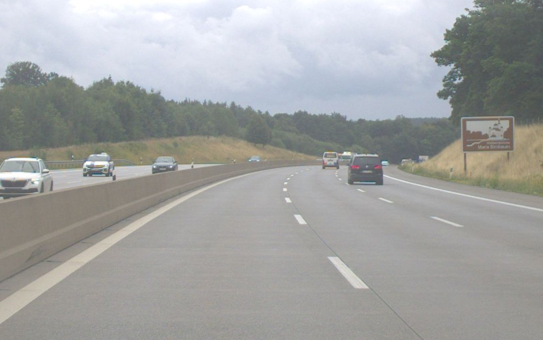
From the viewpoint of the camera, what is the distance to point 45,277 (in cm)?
2013

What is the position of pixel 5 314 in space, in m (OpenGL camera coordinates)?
(-2.52, -1.36, -15.62)

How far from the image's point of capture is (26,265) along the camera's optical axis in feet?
67.1

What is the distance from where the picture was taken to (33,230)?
21.8 metres

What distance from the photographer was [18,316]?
50.9ft

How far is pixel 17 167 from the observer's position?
58.7m

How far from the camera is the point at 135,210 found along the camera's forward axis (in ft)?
126

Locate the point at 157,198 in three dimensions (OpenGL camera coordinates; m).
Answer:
(-3.12, -0.78, -45.28)

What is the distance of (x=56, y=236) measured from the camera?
23938mm

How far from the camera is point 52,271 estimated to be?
69.3ft

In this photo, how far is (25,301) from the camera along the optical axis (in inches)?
665
